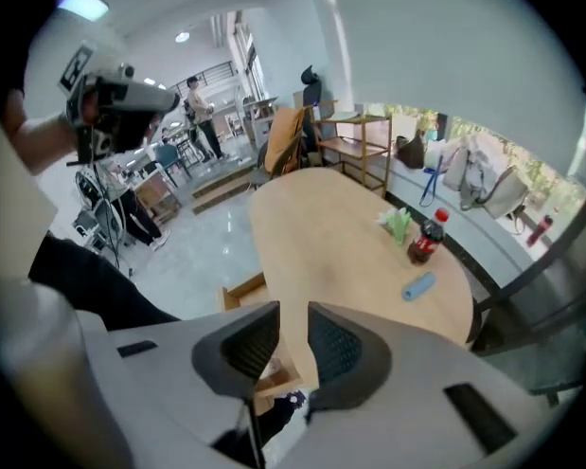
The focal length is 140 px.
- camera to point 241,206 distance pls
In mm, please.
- 1618 mm
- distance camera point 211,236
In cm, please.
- 136.0 cm
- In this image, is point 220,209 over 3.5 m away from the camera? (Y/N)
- N
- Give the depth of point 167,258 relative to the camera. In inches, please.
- 51.2 in
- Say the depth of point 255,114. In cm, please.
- 193.9 cm
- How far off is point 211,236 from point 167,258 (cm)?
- 63.1 cm
